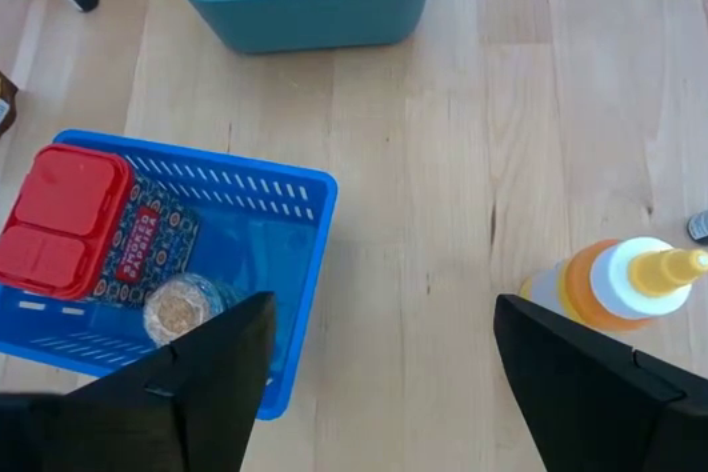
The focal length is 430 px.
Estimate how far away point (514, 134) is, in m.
0.263
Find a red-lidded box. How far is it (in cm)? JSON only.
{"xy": [95, 240], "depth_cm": 18.2}
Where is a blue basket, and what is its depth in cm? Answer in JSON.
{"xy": [264, 200], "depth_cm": 24.1}
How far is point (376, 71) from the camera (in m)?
0.282
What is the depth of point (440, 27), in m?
0.286
